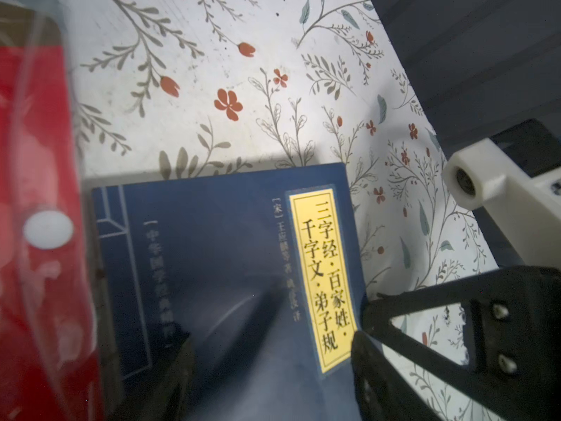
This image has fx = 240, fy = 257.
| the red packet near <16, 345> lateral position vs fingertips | 0.079 meters left. |
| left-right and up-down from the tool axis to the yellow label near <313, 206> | 0.026 meters right / 0.029 meters up. |
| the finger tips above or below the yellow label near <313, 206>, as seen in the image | Below. |
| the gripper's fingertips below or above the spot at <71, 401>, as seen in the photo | Above. |
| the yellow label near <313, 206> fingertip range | 0.071 meters. |
